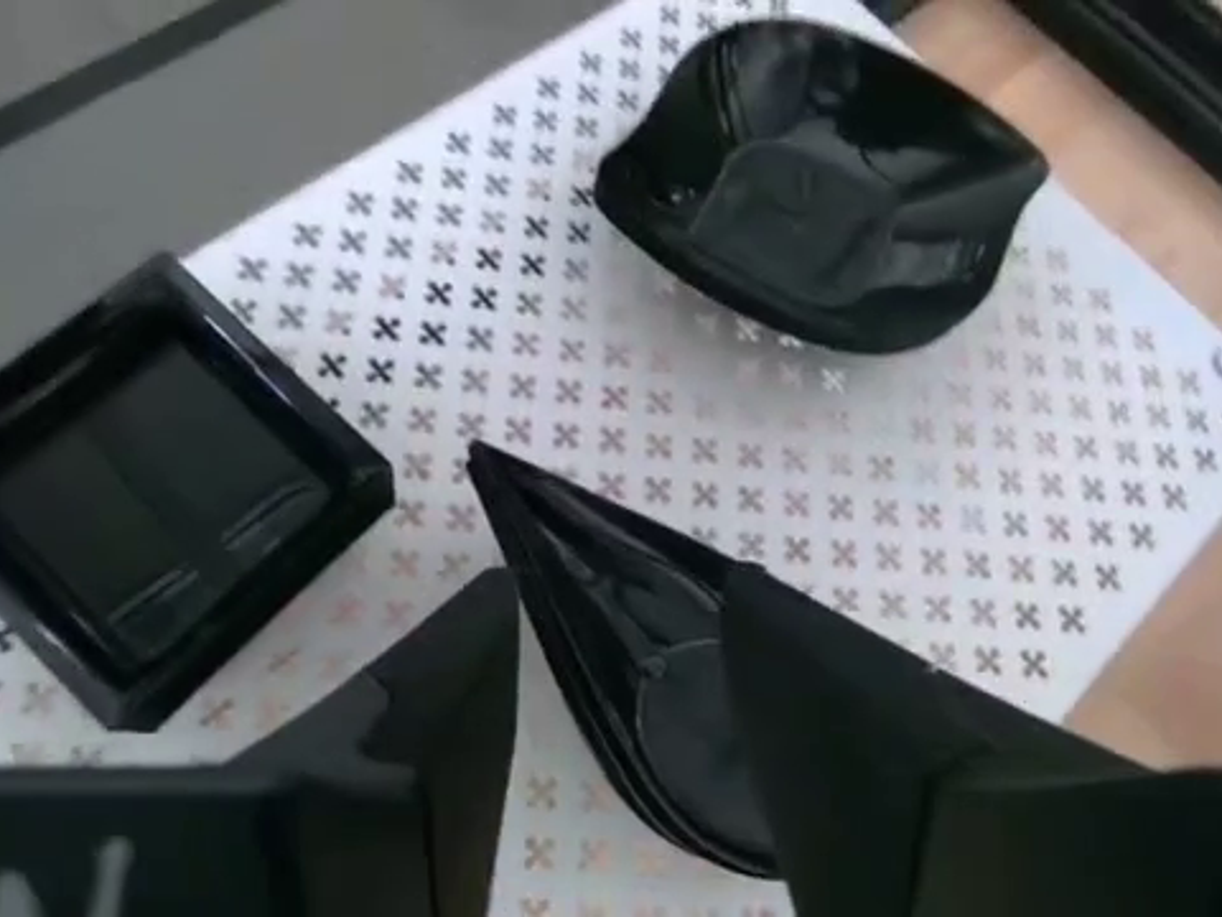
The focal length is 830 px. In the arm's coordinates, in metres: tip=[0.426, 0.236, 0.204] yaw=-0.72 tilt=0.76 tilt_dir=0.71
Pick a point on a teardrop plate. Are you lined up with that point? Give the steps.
Teardrop plate: at (637, 663)
Where the gripper would land, going straight down: (583, 659)
Offset right in the picture ≈ 0.009 m
Offset up in the picture ≈ 0.000 m
Picture right, in the arm's axes = (cos(yaw), sin(yaw)) = (cos(-0.72), sin(-0.72)) = (0.752, -0.659)
Picture up, in the arm's axes = (-sin(yaw), cos(yaw)) = (0.659, 0.752)
Move = offset right × picture right + offset up × picture up = 0.009 × (0.752, -0.659) + 0.000 × (0.659, 0.752) = (0.007, -0.006) m
New position = tip + move = (0.426, 0.236) + (0.007, -0.006) = (0.433, 0.230) m
Length of the move = √(0.007² + (-0.006)²) = 0.009 m
Lined up (within 0.02 m)? 0.009 < 0.02, so yes
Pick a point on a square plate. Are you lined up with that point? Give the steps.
Square plate: at (138, 497)
Where the gripper would land, going straight down: (583, 659)
Offset right in the picture ≈ -0.080 m
Offset up in the picture ≈ 0.029 m
Picture right, in the arm's axes = (cos(yaw), sin(yaw)) = (cos(-0.72), sin(-0.72)) = (0.752, -0.659)
Picture up, in the arm's axes = (-sin(yaw), cos(yaw)) = (0.659, 0.752)
Move = offset right × picture right + offset up × picture up = -0.080 × (0.752, -0.659) + 0.029 × (0.659, 0.752) = (-0.041, 0.075) m
New position = tip + move = (0.426, 0.236) + (-0.041, 0.075) = (0.385, 0.311) m
Length of the move = √((-0.041)² + 0.075²) = 0.085 m
Lined up (within 0.02 m)? 0.085 ≥ 0.02, so no
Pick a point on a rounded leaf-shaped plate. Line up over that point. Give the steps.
Rounded leaf-shaped plate: at (826, 166)
Where the gripper would land, going straight down: (583, 659)
Offset right in the picture ≈ 0.062 m
Offset up in the picture ≈ 0.119 m
Picture right, in the arm's axes = (cos(yaw), sin(yaw)) = (cos(-0.72), sin(-0.72)) = (0.752, -0.659)
Picture up, in the arm's axes = (-sin(yaw), cos(yaw)) = (0.659, 0.752)
Move = offset right × picture right + offset up × picture up = 0.062 × (0.752, -0.659) + 0.119 × (0.659, 0.752) = (0.125, 0.049) m
New position = tip + move = (0.426, 0.236) + (0.125, 0.049) = (0.551, 0.285) m
Length of the move = √(0.125² + 0.049²) = 0.134 m
Already lined up (within 0.02 m)? 0.134 ≥ 0.02, so no
